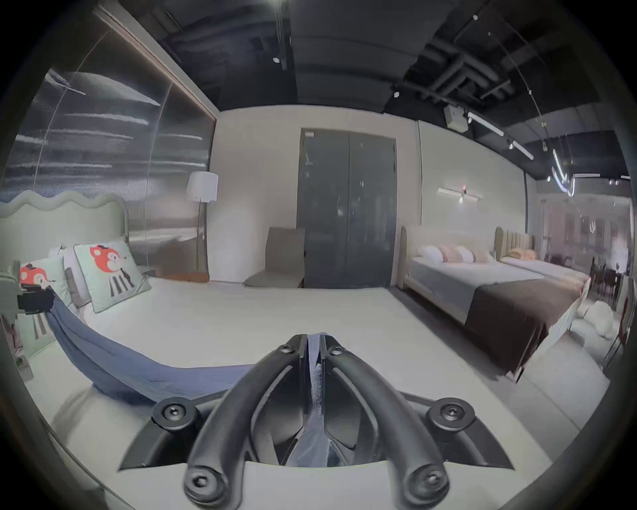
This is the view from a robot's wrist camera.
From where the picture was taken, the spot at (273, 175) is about 241.7 cm away.
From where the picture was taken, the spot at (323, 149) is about 239.9 cm away.
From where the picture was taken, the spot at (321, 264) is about 266.1 cm away.
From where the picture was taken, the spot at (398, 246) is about 268.1 cm away.
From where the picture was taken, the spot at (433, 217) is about 259.2 cm away.
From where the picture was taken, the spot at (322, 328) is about 66.0 cm away.
